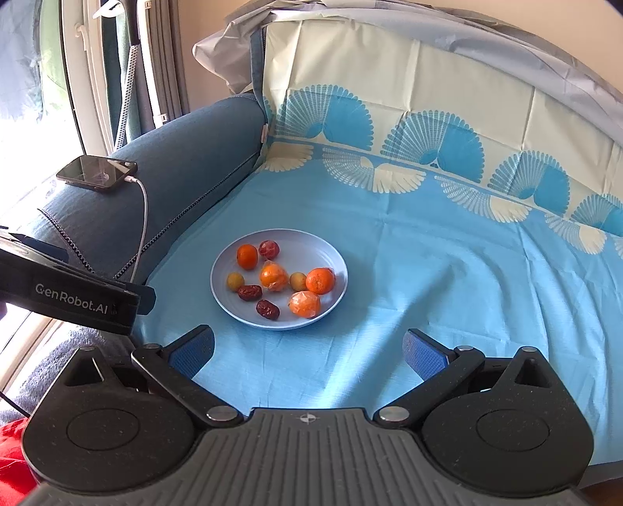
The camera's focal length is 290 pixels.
### If a robot asked for the rightmost of the wrinkled red date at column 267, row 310 and the phone picked the wrinkled red date, did it make a mistake?
No.

### If this photo were printed on clear film and viewed from the front, would the phone be on the right or left of the red fruit at column 269, row 248?
Left.

